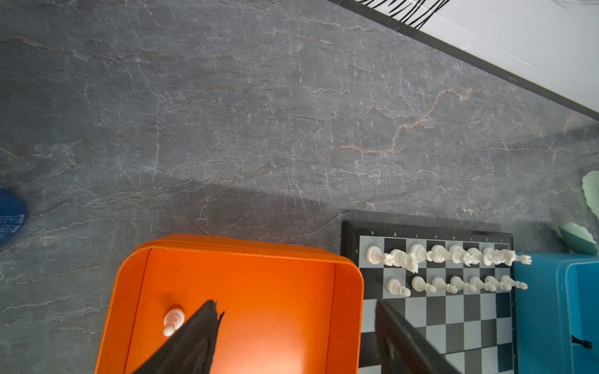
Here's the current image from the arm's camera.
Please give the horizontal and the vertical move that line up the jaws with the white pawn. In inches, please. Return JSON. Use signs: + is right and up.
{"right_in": -4.0, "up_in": -3.2}
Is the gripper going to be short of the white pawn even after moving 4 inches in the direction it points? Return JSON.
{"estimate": false}
